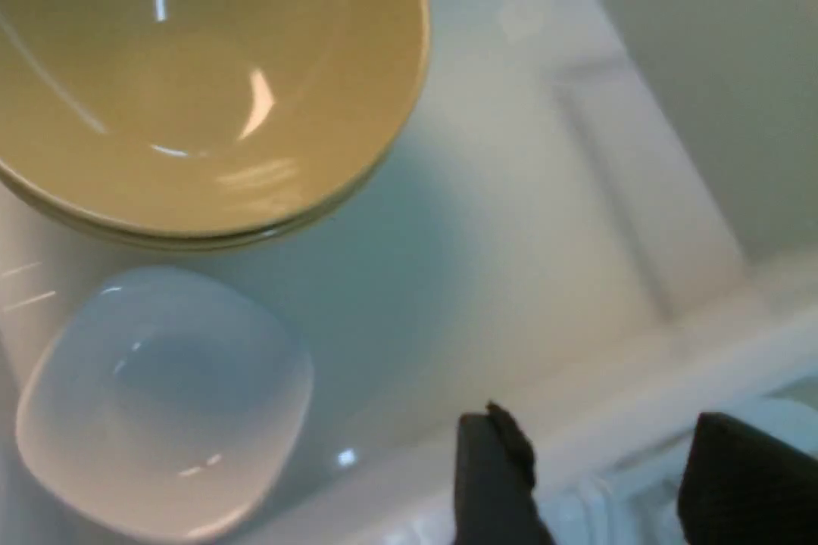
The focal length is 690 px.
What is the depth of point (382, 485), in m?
0.355
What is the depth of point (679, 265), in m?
0.416
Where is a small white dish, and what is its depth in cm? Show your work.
Position in the image: (170, 388)
Edges: (53, 342), (279, 472)
Size in pixels = √((279 - 53)² + (472 - 342)²) = 261 px
Actual size ≈ 12.0 cm
Distance from the camera = focal length × actual size / size in pixels = 690 × 12.0 / 261 = 31.7 cm
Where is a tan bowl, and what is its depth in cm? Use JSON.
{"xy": [183, 122], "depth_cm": 36.9}
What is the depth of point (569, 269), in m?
0.407
